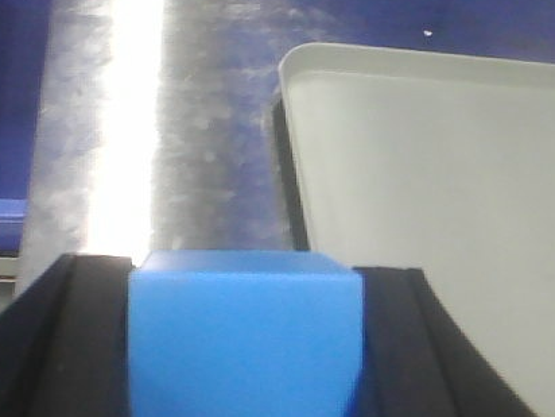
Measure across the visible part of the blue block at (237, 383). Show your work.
Actual size ≈ 3.1 cm
Edge pixels: (129, 383), (357, 383)
Size in pixels = 357 - 129 = 228 px
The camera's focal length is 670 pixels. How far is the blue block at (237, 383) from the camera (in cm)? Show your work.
Depth = focal length · actual size / size in pixels = 670 · 3.1 / 228 = 9.1 cm
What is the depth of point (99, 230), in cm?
32.2
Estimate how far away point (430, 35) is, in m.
0.47
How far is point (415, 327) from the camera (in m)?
0.10
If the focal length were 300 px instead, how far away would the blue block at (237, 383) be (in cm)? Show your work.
Depth = focal length · actual size / size in pixels = 300 · 3.1 / 228 = 4.1 cm
